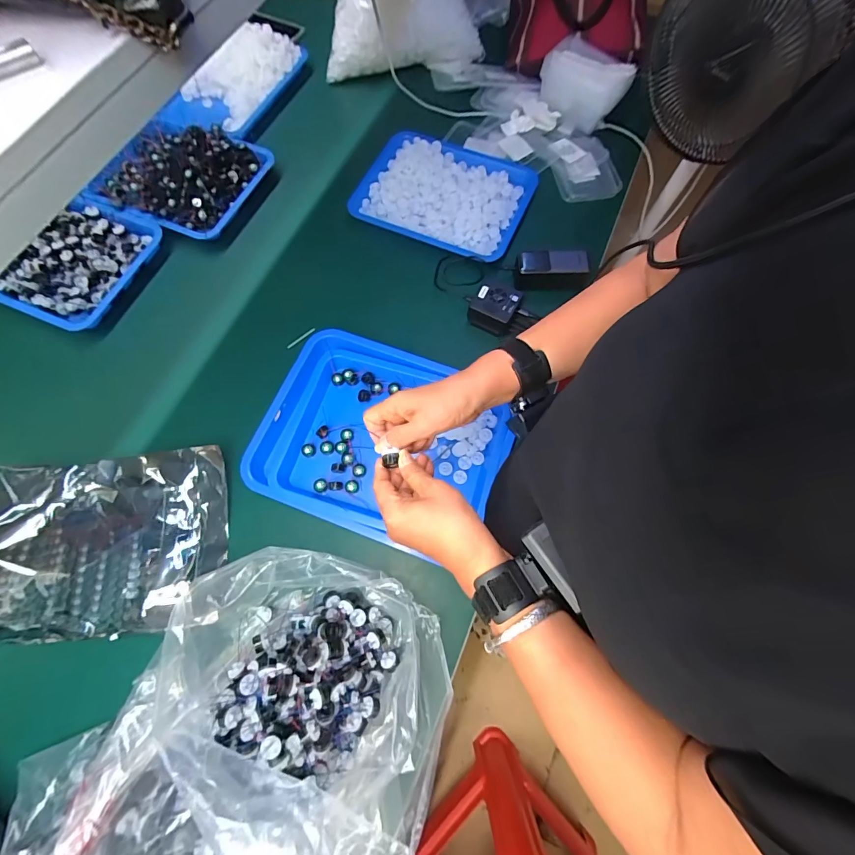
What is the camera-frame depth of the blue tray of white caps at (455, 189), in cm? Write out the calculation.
Edge pixels: (367, 172), (521, 222)
True span across the view ≈ 32.6 cm
Span in pixels = √((521 − 367)² + (222 − 172)²) = 162 px
Focal length ≈ 390 px
Distance from the camera = focal length × true span ÷ span in pixels = 390 × 32.6 ÷ 162 = 78.5 cm
